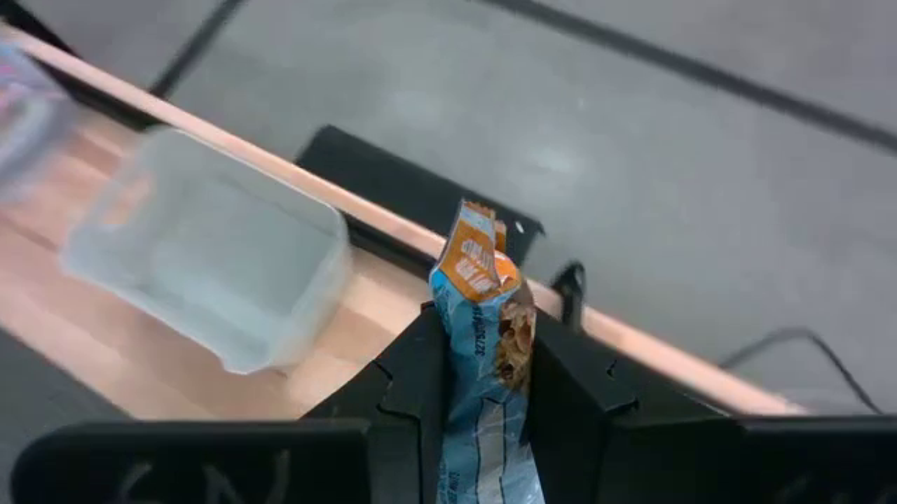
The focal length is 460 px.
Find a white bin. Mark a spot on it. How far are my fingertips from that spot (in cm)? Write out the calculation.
Where the fingertips would meet: at (489, 324), depth ≈ 10.9 cm
White bin: at (222, 258), depth ≈ 42.0 cm
Forward = object depth − fingertip depth = 42.0 − 10.9 = 31.1 cm
Right of the fingertips ≈ -21.7 cm
Down from the fingertips ≈ -0.8 cm
Distance = √(forward² + right² + down²) = √(31.1² + (-21.7)² + (-0.8)²) = 37.9 cm
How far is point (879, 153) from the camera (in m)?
1.35
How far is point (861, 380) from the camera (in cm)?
115.9
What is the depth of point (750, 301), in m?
1.23
